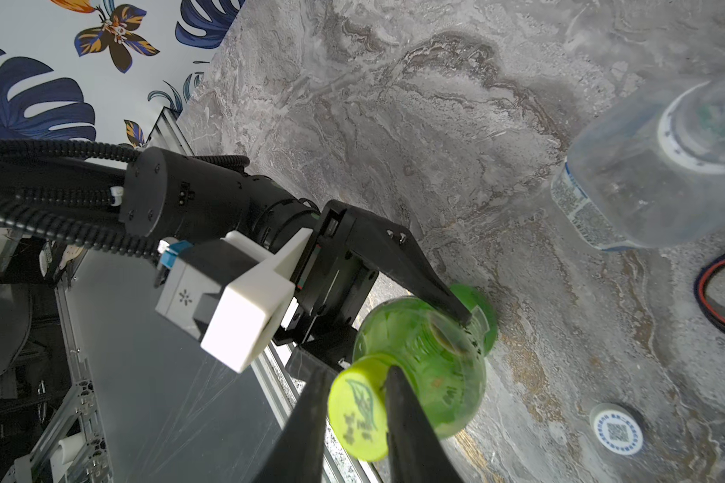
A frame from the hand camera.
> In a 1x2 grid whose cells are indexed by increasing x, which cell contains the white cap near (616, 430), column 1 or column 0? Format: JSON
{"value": "column 1"}
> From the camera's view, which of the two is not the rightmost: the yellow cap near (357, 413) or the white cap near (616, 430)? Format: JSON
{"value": "the yellow cap"}
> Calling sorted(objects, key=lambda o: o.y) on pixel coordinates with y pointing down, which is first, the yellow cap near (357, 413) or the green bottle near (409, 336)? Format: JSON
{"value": "the green bottle"}
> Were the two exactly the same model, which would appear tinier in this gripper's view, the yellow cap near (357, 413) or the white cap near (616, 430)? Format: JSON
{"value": "the white cap"}
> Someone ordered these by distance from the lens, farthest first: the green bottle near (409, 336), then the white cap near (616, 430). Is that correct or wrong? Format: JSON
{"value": "wrong"}
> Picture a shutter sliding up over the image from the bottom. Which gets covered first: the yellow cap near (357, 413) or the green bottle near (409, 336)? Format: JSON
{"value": "the yellow cap"}
